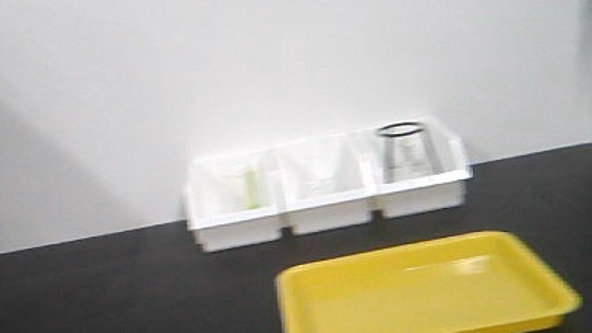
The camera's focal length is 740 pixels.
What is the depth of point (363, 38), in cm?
135.3
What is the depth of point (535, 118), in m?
1.43
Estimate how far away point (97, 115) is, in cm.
137.5
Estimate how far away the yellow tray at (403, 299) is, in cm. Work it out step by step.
Physical size ≈ 33.2 cm
Endpoints: (283, 321), (553, 272)
Size in the image = sqrt((553 - 283)^2 + (321 - 272)^2) = 274 px
Depth = focal length * physical size / size in the image = 740 * 33.2 / 274 = 89.7 cm
